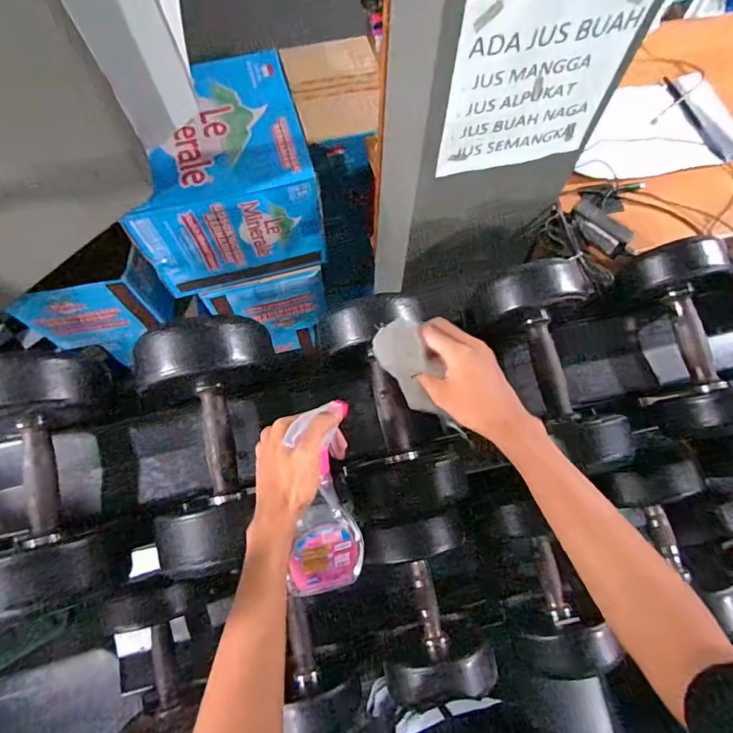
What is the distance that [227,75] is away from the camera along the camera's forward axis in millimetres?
902

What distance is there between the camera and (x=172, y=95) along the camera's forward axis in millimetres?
674

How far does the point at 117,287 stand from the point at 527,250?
796 mm

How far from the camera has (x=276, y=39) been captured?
0.795m

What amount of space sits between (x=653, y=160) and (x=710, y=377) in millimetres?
489

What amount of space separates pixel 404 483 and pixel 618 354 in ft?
1.229

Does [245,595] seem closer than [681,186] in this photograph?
Yes

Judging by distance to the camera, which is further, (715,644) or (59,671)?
(59,671)

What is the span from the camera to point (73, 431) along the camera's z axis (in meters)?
0.577

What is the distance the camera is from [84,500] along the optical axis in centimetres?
57.2

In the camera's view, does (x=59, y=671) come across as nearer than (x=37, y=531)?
No

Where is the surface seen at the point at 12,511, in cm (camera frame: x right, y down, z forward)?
(-44.2, 18.2, 58.5)

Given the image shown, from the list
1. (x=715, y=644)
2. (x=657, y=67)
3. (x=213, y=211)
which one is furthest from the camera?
(x=657, y=67)

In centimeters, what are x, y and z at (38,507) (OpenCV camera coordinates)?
(-36.6, 15.7, 52.3)

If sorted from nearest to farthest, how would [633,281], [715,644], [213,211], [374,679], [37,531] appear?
[715,644] → [37,531] → [633,281] → [374,679] → [213,211]

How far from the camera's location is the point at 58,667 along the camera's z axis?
1161 millimetres

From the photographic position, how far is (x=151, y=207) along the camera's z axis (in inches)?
31.49

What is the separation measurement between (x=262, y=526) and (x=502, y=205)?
0.627m

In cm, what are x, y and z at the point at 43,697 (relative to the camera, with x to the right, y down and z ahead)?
(-79.4, 81.4, 115.1)

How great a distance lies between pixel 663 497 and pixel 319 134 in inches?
34.60

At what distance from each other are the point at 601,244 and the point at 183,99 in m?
0.684

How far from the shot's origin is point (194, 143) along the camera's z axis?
858 millimetres

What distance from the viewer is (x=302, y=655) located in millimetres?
726
